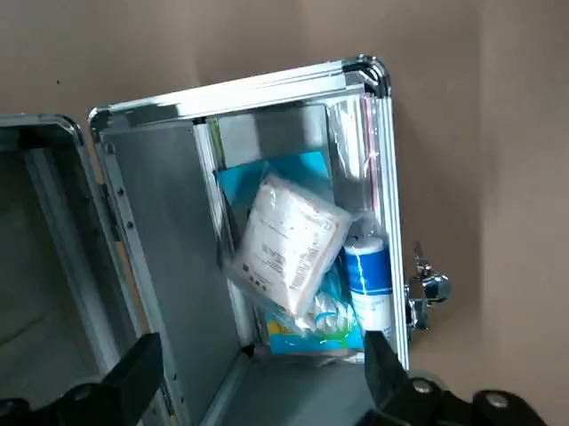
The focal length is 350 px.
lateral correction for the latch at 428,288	right
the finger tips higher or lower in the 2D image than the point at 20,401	higher
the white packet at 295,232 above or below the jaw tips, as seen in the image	above
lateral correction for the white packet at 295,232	right
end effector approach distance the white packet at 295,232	11.2 centimetres
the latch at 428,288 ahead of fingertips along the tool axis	3.5 centimetres
